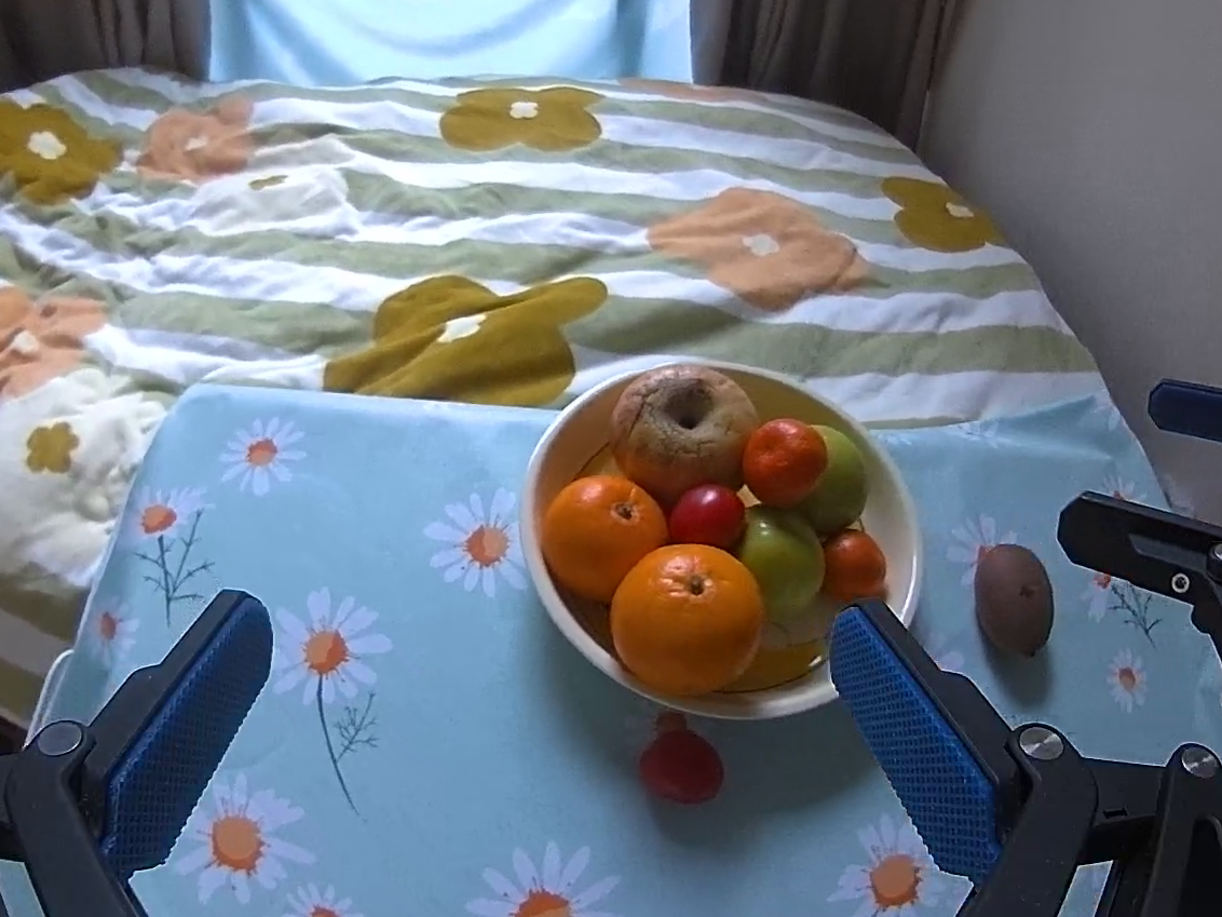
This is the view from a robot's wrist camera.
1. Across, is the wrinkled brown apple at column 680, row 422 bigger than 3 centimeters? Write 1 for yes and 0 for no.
1
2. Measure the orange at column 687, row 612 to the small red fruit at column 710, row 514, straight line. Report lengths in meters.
0.056 meters
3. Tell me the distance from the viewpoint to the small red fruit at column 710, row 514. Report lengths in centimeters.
27.2 centimeters
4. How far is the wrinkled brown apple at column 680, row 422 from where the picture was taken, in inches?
12.0 inches
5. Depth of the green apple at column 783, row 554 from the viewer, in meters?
0.264 meters
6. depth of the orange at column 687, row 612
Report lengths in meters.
0.228 meters
